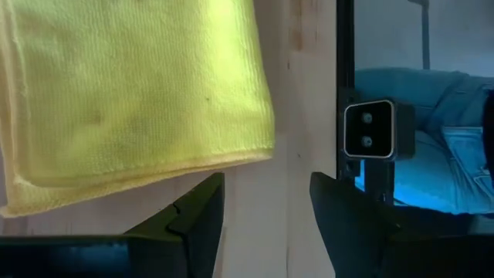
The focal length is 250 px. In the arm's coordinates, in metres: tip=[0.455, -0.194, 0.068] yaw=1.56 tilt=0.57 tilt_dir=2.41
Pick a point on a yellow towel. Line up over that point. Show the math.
Yellow towel: pixel (136, 103)
Going straight down, the gripper lands at: (224, 175)
Gap right in the image ≈ -0.057 m
Gap up in the image ≈ 0.045 m
Image right, in the arm's axes = (cos(yaw), sin(yaw)) = (cos(1.56), sin(1.56)) = (0.011, 1.000)
Image up, in the arm's axes = (-sin(yaw), cos(yaw)) = (-1.000, 0.011)
Move = gap right * image right + gap up * image up = -0.057 * (0.011, 1.000) + 0.045 * (-1.000, 0.011) = (-0.046, -0.057) m
New position = tip + move = (0.455, -0.194) + (-0.046, -0.057) = (0.409, -0.251) m
Distance to move = sqrt((-0.046)^2 + (-0.057)^2) = 0.073 m
Already lined up (within 0.02 m)? 0.073 >= 0.02, so no
